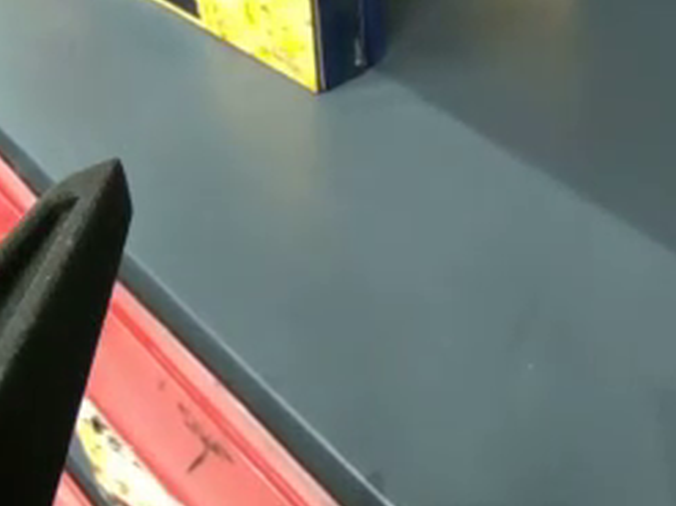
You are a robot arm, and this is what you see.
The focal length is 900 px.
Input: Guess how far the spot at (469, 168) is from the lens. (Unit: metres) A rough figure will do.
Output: 0.28
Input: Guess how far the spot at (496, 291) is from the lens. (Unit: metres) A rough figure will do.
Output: 0.24
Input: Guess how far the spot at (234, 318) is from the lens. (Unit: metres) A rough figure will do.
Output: 0.24
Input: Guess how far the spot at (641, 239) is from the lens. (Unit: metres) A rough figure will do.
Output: 0.25
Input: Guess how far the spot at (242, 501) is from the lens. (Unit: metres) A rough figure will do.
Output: 0.23
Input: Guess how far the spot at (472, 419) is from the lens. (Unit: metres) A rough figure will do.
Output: 0.22
